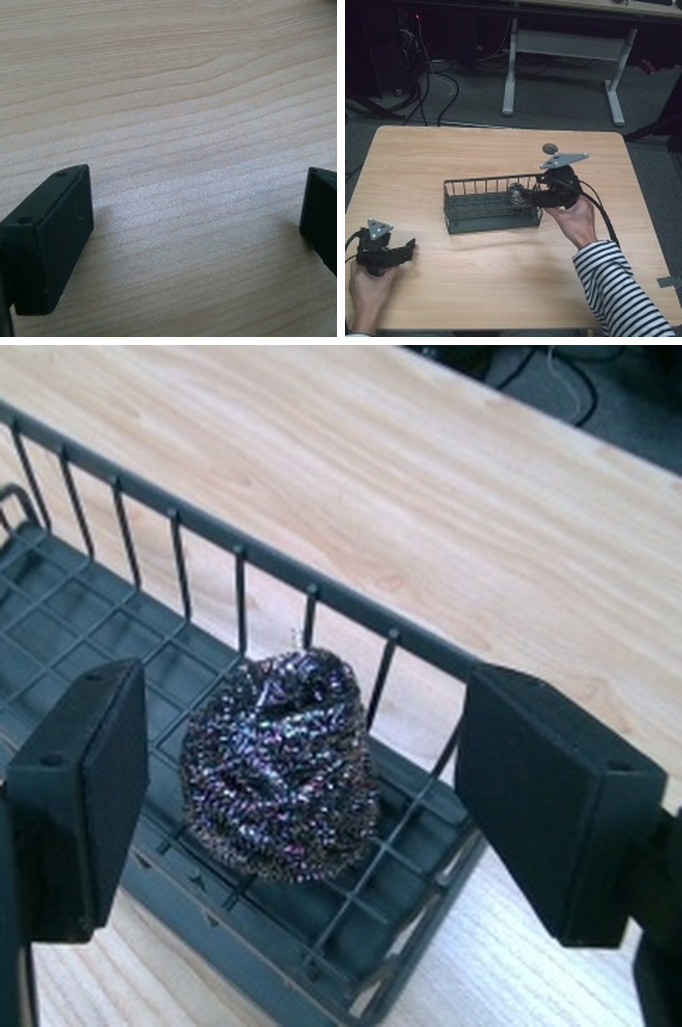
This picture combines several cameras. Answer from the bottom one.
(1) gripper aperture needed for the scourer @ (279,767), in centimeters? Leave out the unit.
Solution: 4.8
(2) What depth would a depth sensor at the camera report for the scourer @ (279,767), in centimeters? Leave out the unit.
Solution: 15.0
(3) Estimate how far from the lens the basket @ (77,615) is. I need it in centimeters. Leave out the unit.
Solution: 26.1
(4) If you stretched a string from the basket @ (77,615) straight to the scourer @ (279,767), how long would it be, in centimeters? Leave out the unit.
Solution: 14.5
